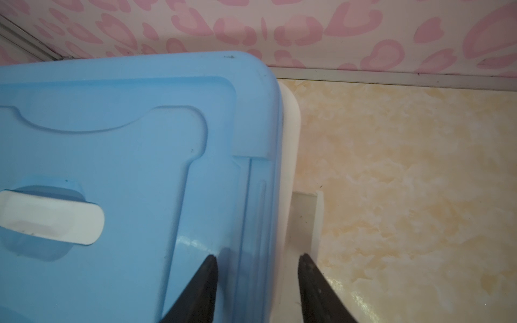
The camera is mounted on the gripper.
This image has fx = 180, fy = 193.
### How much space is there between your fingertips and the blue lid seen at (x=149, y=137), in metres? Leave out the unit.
0.109

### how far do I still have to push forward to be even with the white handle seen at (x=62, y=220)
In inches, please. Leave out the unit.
1.5

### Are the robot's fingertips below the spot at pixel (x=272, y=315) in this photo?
no

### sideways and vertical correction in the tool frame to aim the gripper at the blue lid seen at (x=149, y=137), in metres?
left: 0.077 and up: 0.043

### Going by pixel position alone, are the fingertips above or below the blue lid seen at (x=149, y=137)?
below

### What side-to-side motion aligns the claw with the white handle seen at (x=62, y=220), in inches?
left: 5.4

